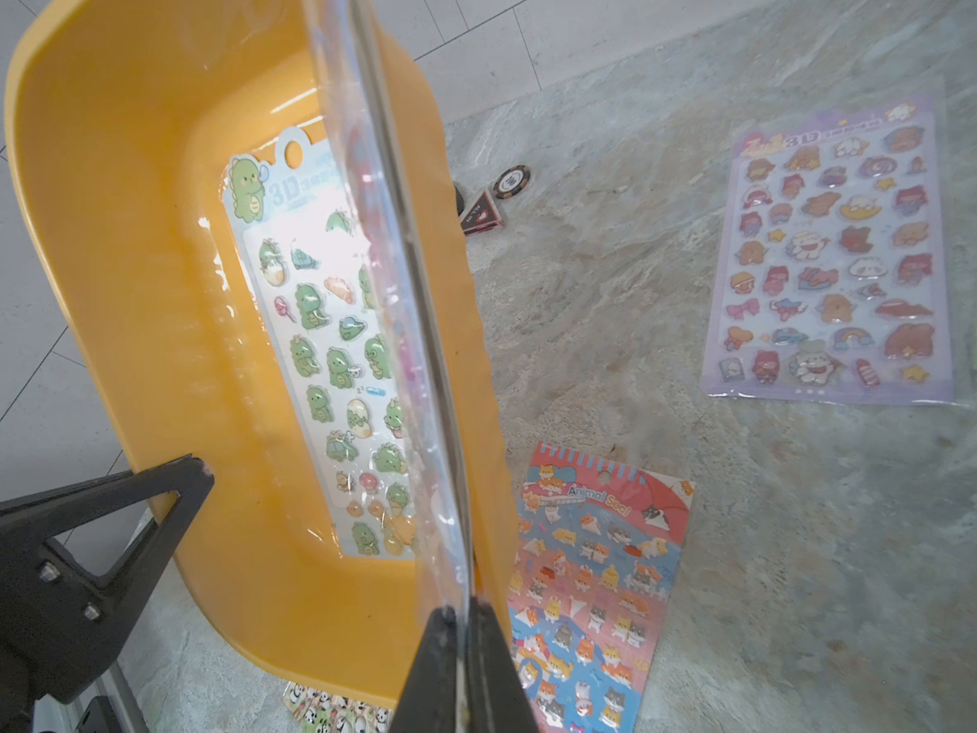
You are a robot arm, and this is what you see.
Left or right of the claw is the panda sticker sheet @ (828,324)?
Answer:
Right for the panda sticker sheet @ (828,324).
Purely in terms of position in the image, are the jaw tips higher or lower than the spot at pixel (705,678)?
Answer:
The jaw tips are higher in the image.
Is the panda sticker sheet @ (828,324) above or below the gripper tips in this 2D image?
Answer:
The panda sticker sheet @ (828,324) appears above the gripper tips in the 2D image.
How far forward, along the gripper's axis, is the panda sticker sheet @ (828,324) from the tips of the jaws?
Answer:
Something like 14.8 cm.
